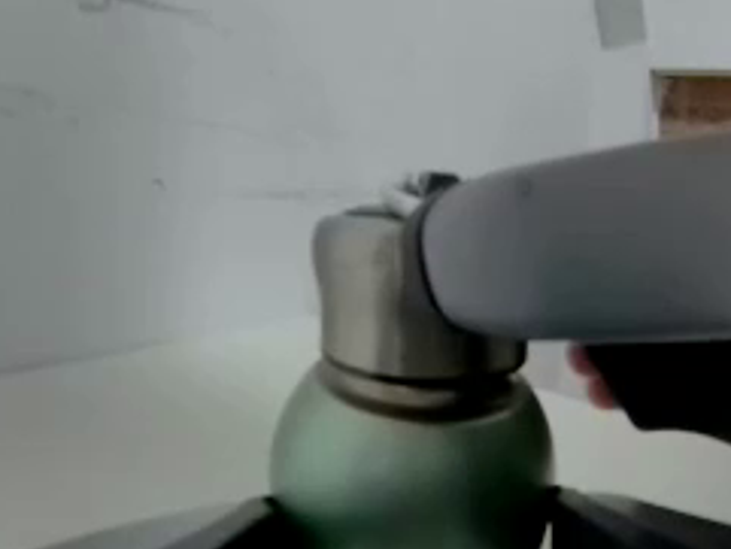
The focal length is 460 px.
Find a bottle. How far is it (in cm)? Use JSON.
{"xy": [410, 441], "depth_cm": 9.4}
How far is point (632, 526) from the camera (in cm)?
8.7
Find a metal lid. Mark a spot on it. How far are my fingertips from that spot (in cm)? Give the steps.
Where the fingertips would meet: at (431, 495), depth ≈ 11.0 cm
Metal lid: at (383, 329), depth ≈ 9.6 cm
Ahead = object depth - fingertip depth = 9.6 - 11.0 = -1.4 cm
Right of the fingertips ≈ -1.2 cm
Down from the fingertips ≈ -4.4 cm
Total distance = sqrt(ahead^2 + right^2 + down^2) = sqrt((-1.4)^2 + (-1.2)^2 + (-4.4)^2) = 4.8 cm
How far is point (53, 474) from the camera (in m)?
0.19
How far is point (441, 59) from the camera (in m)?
0.63
